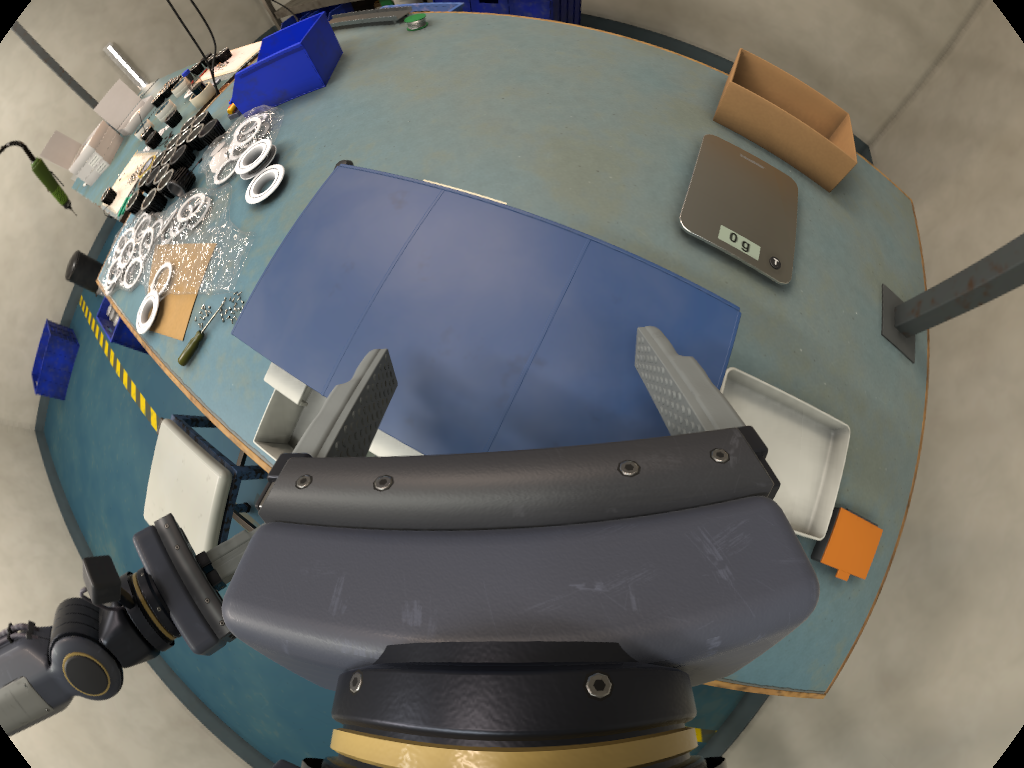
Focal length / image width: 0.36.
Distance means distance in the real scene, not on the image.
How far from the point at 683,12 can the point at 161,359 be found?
2.737 metres

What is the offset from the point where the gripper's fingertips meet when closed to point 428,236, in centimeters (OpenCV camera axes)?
(-5.1, -7.7, 4.6)

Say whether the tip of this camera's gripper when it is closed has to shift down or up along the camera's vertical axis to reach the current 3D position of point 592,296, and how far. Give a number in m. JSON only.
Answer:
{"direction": "up", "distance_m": 0.035}

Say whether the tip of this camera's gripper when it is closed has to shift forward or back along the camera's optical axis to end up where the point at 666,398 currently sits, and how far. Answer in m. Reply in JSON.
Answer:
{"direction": "back", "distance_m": 0.037}

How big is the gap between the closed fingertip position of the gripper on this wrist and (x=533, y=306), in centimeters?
4.5

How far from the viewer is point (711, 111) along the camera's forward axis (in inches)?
17.59

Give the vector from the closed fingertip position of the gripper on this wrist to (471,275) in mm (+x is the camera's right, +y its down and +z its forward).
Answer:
(-23, -49, 39)

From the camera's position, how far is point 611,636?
0.042 meters

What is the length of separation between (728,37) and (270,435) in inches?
105.82

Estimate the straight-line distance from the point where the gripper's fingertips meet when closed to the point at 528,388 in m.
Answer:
0.030

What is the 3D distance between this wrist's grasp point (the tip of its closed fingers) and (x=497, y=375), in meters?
0.029

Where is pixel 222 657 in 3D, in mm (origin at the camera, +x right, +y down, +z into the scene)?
(-1386, 1309, 1034)

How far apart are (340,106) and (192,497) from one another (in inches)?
36.03

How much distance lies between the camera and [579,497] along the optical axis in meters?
0.065

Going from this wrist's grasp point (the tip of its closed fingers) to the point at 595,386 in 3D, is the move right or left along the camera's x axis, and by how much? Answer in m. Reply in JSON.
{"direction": "right", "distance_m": 0.042}

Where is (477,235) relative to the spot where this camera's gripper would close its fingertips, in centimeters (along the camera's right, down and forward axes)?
(-2.1, -7.6, 4.4)

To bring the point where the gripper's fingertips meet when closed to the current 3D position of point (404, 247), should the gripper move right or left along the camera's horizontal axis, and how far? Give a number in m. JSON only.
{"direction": "left", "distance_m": 0.066}

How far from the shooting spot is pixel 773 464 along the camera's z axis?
0.341 metres

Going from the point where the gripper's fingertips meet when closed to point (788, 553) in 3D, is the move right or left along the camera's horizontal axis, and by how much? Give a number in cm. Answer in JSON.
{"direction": "right", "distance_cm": 4.6}

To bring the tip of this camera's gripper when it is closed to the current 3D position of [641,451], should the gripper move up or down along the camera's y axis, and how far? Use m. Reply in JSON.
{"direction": "down", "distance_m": 0.027}
